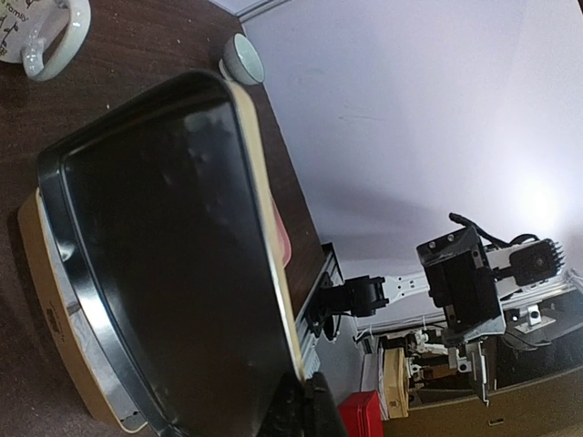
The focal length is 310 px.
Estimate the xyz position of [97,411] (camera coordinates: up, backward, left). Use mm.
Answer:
(-139, -169, 154)

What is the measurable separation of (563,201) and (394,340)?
3.062 ft

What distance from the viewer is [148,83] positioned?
0.34 metres

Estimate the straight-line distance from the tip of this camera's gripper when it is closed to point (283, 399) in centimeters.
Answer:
2.0

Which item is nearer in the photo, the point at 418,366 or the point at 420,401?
the point at 418,366

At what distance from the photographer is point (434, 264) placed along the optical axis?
0.30 meters

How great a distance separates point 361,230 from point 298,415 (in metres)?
0.80

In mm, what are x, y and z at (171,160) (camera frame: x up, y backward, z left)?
(18, -77, 35)

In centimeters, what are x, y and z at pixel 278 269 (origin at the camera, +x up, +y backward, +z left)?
(-1.1, -7.6, 0.5)

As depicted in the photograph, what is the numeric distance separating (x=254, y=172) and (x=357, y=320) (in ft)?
3.04

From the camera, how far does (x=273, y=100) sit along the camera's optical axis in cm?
79.5

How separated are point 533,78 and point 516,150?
0.687 ft

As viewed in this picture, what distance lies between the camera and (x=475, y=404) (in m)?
2.24

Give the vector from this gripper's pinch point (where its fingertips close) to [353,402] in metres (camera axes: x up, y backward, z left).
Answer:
(-0.367, -0.554, -0.129)

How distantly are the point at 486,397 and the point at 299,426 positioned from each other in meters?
0.88

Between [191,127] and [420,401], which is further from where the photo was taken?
[420,401]

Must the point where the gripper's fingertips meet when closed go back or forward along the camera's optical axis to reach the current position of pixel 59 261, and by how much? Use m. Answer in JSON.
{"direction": "forward", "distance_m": 0.095}

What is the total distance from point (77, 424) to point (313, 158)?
0.77 meters

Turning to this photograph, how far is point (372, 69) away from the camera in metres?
0.70

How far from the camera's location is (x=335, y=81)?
2.418 feet

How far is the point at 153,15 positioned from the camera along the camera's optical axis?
0.36m

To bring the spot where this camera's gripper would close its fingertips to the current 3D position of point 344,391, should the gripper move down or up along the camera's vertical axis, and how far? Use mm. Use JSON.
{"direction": "down", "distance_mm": 364}

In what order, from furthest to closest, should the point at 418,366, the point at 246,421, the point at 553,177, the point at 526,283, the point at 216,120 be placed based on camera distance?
the point at 418,366 → the point at 553,177 → the point at 526,283 → the point at 246,421 → the point at 216,120

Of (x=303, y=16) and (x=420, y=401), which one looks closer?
(x=303, y=16)

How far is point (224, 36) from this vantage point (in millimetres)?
578

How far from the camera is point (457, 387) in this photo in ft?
8.93

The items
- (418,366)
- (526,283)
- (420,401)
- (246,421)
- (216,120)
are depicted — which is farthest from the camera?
(420,401)
